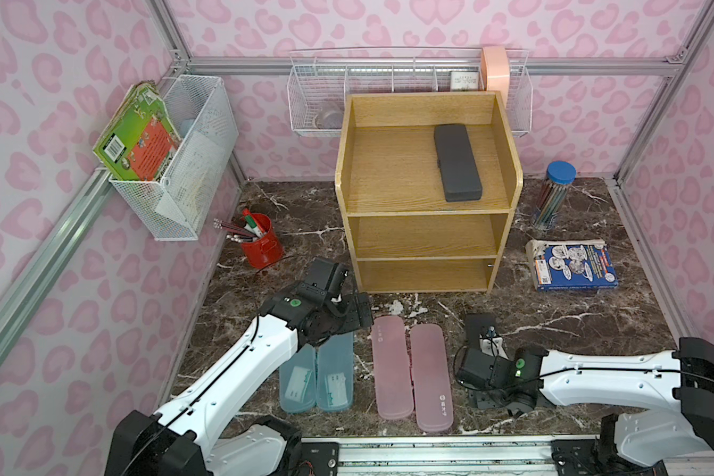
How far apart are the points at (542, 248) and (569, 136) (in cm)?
36.7
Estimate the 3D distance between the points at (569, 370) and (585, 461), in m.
0.336
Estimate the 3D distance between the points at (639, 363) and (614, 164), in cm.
91.0
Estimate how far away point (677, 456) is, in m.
0.551
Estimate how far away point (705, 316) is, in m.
0.943
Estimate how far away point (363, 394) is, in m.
0.836
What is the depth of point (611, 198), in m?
1.181
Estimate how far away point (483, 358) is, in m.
0.657
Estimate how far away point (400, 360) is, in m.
0.869
